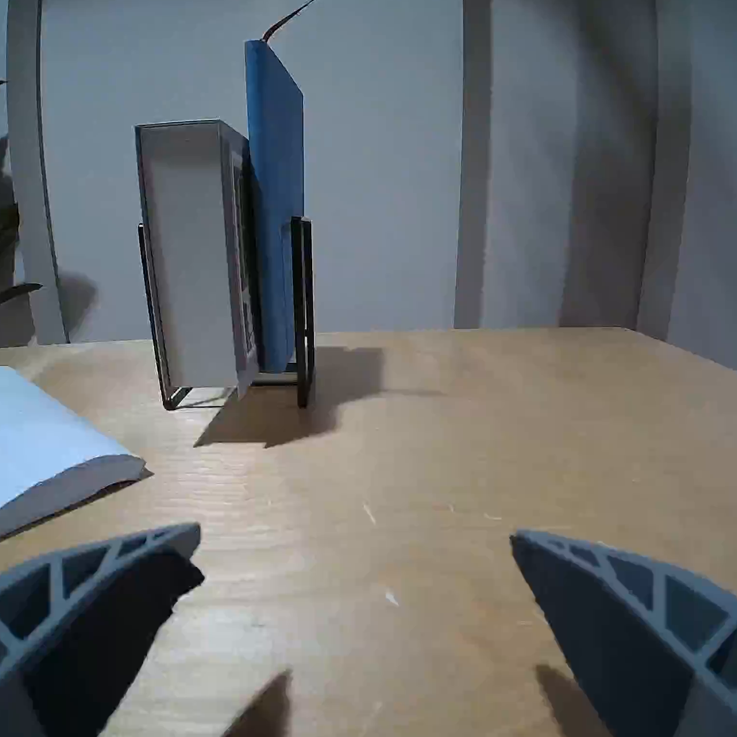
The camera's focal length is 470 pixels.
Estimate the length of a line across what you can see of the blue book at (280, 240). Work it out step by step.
Actual size ≈ 20.8 cm
Edges: (272, 50), (286, 367)
Apparent size = √((286 - 272)² + (367 - 50)²) = 317 px
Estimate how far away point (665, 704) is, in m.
0.061
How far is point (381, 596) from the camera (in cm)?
17.9
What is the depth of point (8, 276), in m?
1.269
